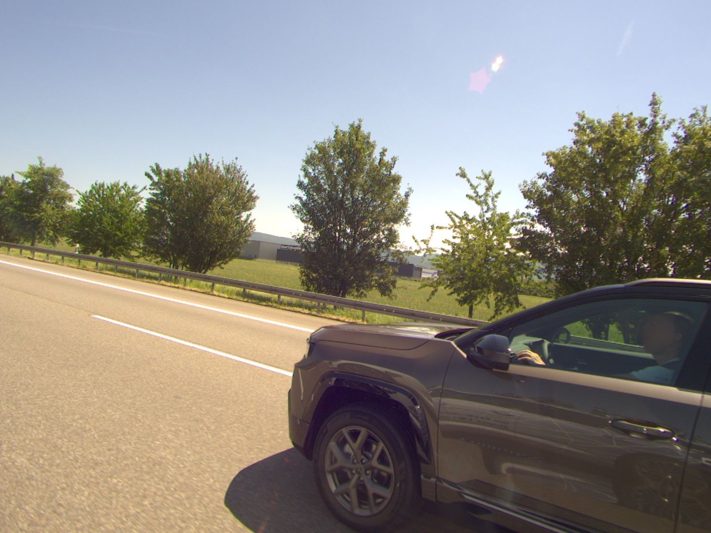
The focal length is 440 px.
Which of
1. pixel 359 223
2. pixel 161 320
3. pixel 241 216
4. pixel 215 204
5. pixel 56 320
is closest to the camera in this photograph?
pixel 56 320

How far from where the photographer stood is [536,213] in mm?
17829

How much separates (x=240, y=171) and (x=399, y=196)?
12130mm

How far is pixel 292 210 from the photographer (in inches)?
848

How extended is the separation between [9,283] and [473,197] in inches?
618

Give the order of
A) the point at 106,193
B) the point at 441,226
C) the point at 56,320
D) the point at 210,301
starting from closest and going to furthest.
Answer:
the point at 56,320, the point at 210,301, the point at 441,226, the point at 106,193

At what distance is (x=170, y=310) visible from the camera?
1198 centimetres

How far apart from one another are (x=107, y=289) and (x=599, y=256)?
17.2m

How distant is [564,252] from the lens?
49.7 feet

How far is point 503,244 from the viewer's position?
17.9 m

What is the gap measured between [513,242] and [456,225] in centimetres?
462

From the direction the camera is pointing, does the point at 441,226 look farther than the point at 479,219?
No

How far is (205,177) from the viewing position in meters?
26.0

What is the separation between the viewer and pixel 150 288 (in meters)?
18.5

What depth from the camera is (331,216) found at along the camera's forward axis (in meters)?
20.1

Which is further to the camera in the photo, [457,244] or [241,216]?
[241,216]

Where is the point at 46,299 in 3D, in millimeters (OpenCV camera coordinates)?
(-7577, 792, 11190)

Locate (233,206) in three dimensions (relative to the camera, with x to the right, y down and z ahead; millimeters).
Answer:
(-7105, -3360, 26306)

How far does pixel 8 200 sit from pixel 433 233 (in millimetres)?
37891

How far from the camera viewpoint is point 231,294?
21.4 m

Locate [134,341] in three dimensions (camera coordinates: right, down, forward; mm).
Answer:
(-3613, 1190, 7382)

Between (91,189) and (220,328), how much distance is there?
31501 millimetres
